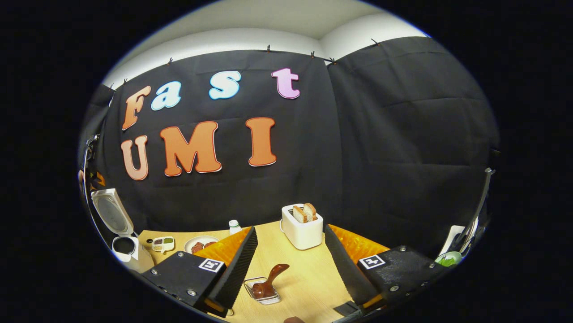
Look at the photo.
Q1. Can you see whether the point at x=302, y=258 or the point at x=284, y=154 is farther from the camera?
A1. point at x=284, y=154

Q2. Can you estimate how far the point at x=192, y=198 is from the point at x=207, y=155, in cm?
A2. 31.0

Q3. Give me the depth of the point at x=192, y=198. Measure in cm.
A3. 70.0

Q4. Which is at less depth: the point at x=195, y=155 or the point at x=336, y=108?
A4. point at x=195, y=155

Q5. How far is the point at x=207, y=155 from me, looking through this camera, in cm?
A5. 70.6

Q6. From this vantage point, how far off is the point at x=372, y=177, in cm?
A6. 77.8

